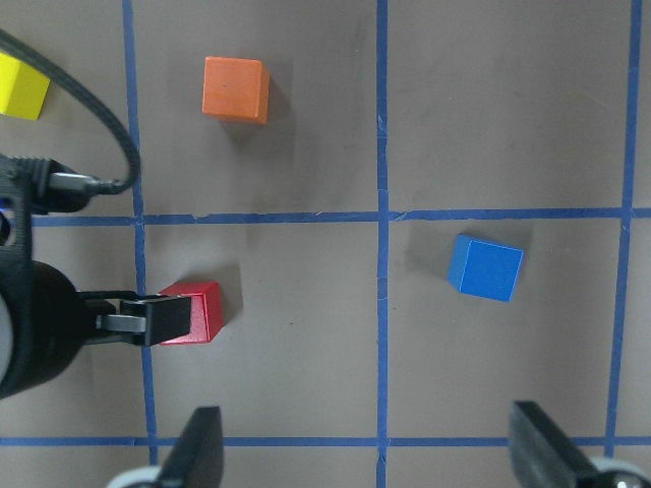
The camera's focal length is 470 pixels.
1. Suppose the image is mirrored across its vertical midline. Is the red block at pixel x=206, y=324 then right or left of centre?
right
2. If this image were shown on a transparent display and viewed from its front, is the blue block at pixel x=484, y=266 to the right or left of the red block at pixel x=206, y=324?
right
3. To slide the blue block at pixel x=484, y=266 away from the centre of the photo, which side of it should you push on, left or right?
left
